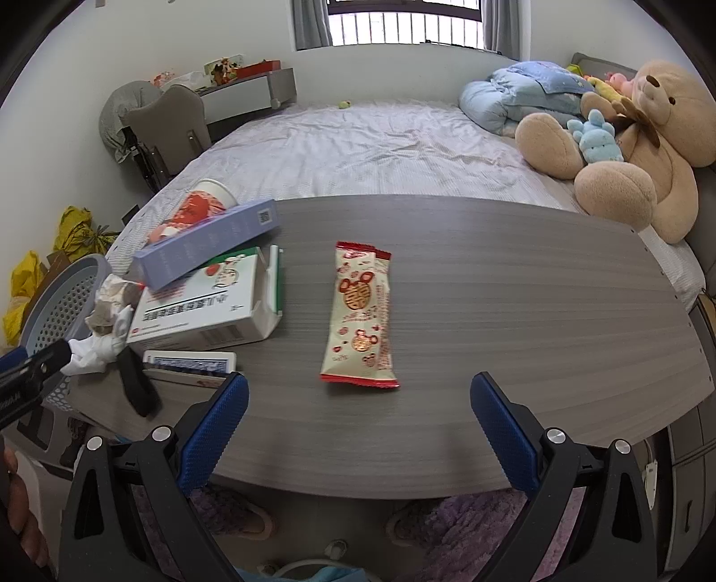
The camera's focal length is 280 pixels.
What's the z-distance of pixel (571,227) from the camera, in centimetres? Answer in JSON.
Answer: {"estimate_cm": 27.4}
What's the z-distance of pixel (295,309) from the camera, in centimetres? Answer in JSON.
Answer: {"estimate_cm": 21.6}
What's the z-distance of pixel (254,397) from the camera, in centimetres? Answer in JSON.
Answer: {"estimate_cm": 17.1}
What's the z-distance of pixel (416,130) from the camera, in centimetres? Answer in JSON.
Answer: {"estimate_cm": 81.6}
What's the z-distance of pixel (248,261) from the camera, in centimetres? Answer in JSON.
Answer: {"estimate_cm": 21.2}
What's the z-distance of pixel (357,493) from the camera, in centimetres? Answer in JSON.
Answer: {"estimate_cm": 12.9}
